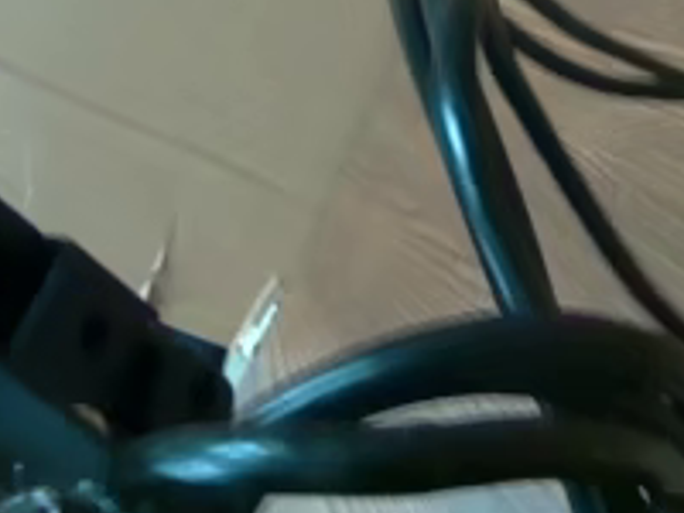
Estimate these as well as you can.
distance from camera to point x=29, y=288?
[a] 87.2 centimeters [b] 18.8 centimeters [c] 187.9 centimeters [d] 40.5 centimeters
b
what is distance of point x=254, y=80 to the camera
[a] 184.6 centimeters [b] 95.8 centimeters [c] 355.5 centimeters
b
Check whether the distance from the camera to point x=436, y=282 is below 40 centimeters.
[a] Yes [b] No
b
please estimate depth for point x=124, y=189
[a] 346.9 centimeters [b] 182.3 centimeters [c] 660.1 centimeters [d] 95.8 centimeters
d
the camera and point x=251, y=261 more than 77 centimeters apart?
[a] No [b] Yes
b
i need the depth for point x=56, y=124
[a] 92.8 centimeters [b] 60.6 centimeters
a
